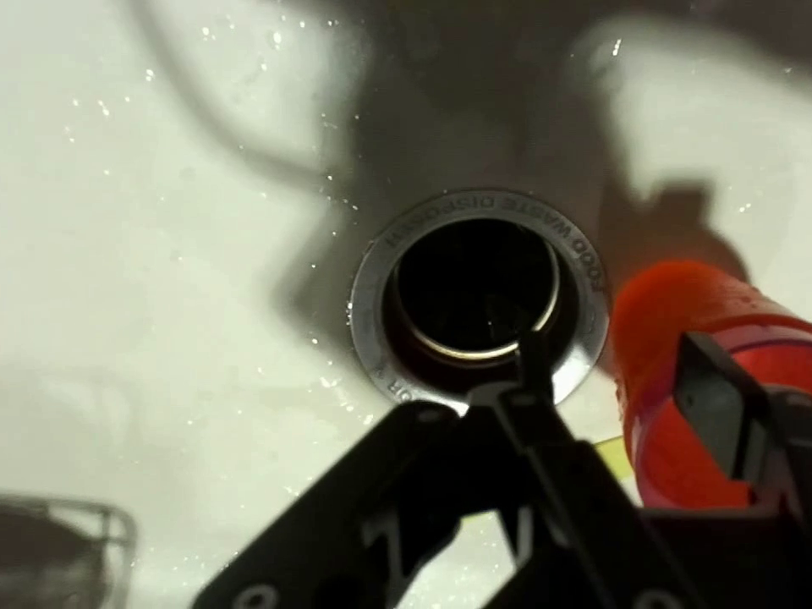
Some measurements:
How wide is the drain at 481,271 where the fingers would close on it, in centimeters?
10.9 cm
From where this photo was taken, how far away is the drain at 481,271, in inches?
10.6 in
